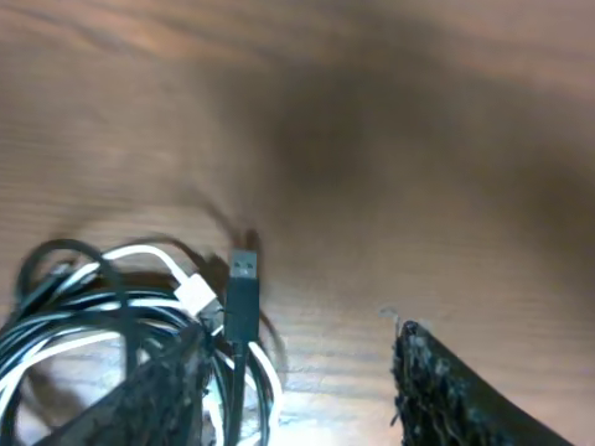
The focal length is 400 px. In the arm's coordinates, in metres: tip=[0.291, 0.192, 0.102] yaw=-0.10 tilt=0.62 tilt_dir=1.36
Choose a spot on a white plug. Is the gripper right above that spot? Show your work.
White plug: at (196, 299)
Where the gripper would land: (278, 330)
Offset right in the image ~ -0.038 m
Offset up in the image ~ 0.015 m
Image right, in the arm's axes = (cos(yaw), sin(yaw)) = (cos(-0.10), sin(-0.10)) = (0.995, -0.100)
Image up, in the arm's axes = (-sin(yaw), cos(yaw)) = (0.100, 0.995)
Move = offset right * image right + offset up * image up = -0.038 * (0.995, -0.100) + 0.015 * (0.100, 0.995) = (-0.036, 0.019) m
New position = tip + move = (0.291, 0.192) + (-0.036, 0.019) = (0.255, 0.211) m
Distance to move = sqrt((-0.036)**2 + 0.019**2) = 0.041 m
Lined up (within 0.02 m)? 0.041 >= 0.02, so no
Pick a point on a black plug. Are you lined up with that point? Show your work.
Black plug: at (242, 284)
Where the gripper would land: (278, 330)
Offset right in the image ~ -0.017 m
Offset up in the image ~ 0.022 m
Image right, in the arm's axes = (cos(yaw), sin(yaw)) = (cos(-0.10), sin(-0.10)) = (0.995, -0.100)
Image up, in the arm's axes = (-sin(yaw), cos(yaw)) = (0.100, 0.995)
Move = offset right * image right + offset up * image up = -0.017 * (0.995, -0.100) + 0.022 * (0.100, 0.995) = (-0.015, 0.024) m
New position = tip + move = (0.291, 0.192) + (-0.015, 0.024) = (0.276, 0.216) m
Distance to move = sqrt((-0.015)**2 + 0.024**2) = 0.028 m
Lined up (within 0.02 m)? 0.028 >= 0.02, so no
